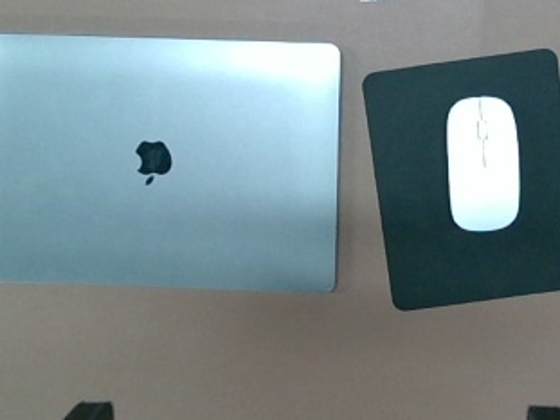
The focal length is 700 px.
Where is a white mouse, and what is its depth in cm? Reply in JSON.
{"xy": [481, 123], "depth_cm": 58.5}
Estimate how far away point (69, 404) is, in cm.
62.3
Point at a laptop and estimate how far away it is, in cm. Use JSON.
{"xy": [162, 163], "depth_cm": 58.4}
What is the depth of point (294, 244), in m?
0.59
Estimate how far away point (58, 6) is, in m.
0.58
